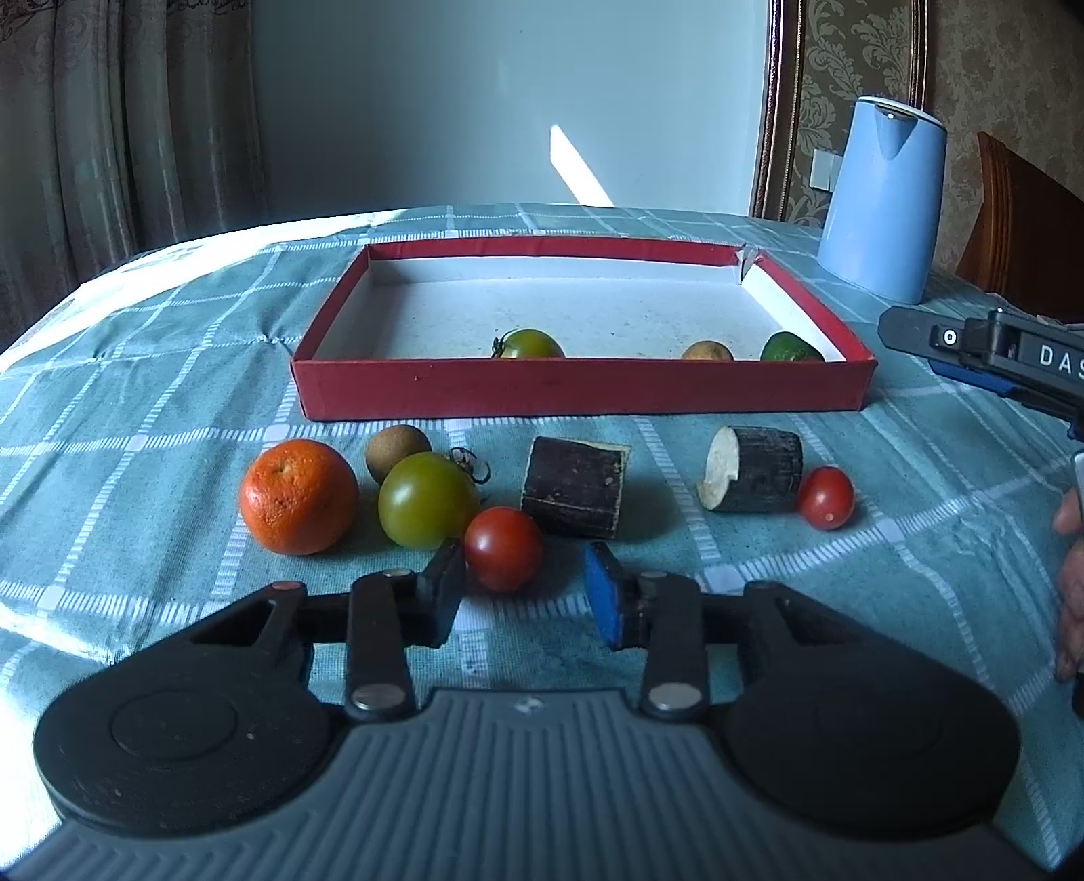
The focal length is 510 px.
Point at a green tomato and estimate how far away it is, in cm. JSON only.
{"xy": [427, 503], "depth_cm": 15.8}
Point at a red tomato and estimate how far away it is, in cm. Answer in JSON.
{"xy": [502, 543], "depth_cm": 14.4}
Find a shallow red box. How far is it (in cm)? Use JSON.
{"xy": [400, 337], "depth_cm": 29.8}
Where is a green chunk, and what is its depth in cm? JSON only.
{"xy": [784, 347], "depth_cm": 25.6}
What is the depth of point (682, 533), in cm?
18.3
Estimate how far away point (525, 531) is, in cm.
14.8
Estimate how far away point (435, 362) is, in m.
0.213
